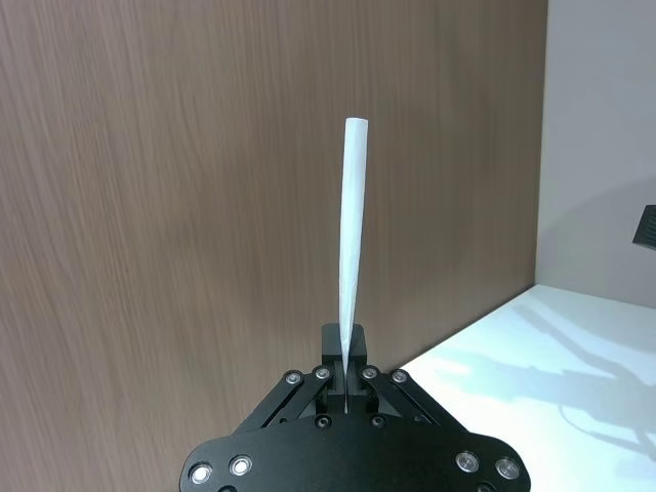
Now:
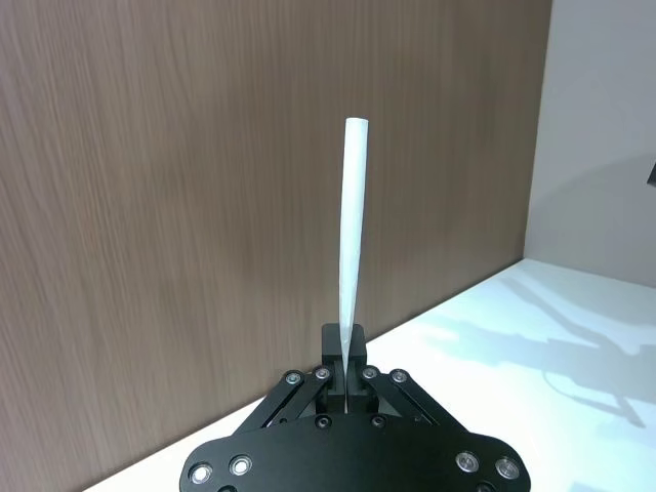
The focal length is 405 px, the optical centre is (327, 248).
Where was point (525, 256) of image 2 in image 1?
[537, 282]
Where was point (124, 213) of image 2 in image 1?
[141, 269]
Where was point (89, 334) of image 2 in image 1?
[109, 386]
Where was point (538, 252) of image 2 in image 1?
[550, 278]
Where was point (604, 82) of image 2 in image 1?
[603, 111]
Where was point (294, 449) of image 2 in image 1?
on the gripper
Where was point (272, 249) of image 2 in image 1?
[282, 293]
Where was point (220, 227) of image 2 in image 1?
[232, 275]
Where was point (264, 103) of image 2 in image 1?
[271, 155]
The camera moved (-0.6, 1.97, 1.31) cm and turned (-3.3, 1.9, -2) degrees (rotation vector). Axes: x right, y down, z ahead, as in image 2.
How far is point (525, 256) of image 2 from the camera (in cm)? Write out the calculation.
In image 1: (537, 282)
Lens distortion: small
With the camera's turn undone = (537, 282) rotated by (3.3, -1.9, 2) degrees = (519, 265)
Parallax in y = 265 - 256 = 9 px, too small to triangulate
Depth ≈ 81.6 cm
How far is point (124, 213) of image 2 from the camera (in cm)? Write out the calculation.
In image 1: (141, 269)
Lens distortion: small
With the camera's turn undone = (141, 269) rotated by (3.3, -1.9, 2) degrees = (124, 239)
Parallax in y = 239 - 213 = 26 px
Pixels from centre = 239 - 248 = -9 px
Depth = (focal length × move down - pixels from centre × move ahead) / parallax = (405 × 1.97 - (-9) × 1.31) / 26 = (797.85 - (-11.79)) / 26 = 809.64 / 26 = 31.1 cm
